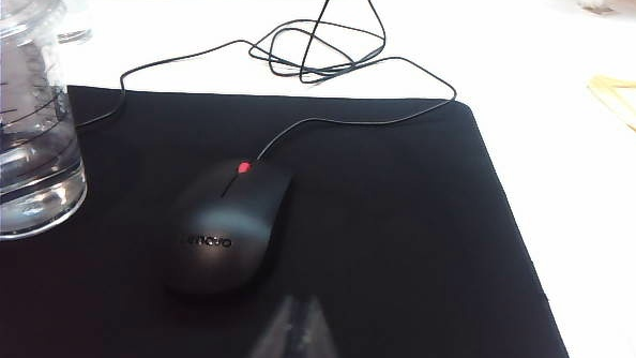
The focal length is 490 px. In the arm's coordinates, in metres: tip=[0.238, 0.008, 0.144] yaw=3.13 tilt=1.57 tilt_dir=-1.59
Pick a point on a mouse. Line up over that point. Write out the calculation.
Mouse: pixel (222, 217)
Spot straight below the gripper: below the image
Error right in the image ≈ -0.055 m
Error up in the image ≈ 0.130 m
Image right, in the arm's axes = (cos(yaw), sin(yaw)) = (cos(3.13), sin(3.13)) = (-1.000, 0.012)
Image up, in the arm's axes = (-sin(yaw), cos(yaw)) = (-0.012, -1.000)
Move = error right * image right + error up * image up = -0.055 * (-1.000, 0.012) + 0.130 * (-0.012, -1.000) = (0.053, -0.131) m
Goal = tip + move = (0.238, 0.008) + (0.053, -0.131) = (0.291, -0.123) m
Length of the move = sqrt(0.053^2 + (-0.131)^2) = 0.141 m
Lined up already (within 0.02 m)? 0.141 >= 0.02, so no
